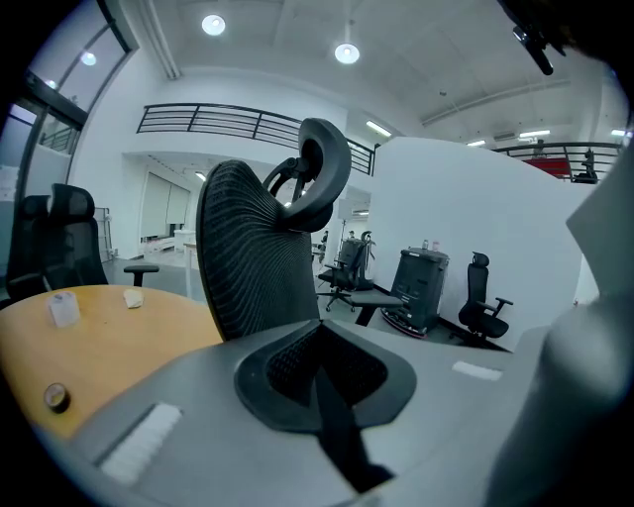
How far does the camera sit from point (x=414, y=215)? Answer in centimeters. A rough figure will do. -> Looks like 245 cm.
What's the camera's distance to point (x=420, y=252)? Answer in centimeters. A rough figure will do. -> Looks like 161 cm.
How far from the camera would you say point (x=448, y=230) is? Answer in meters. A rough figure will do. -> Looks like 1.86 m.
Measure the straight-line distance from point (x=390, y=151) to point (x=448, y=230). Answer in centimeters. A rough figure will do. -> Roughly 240 cm.
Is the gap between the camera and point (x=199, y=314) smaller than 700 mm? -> Yep.
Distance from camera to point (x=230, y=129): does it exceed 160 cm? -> Yep.
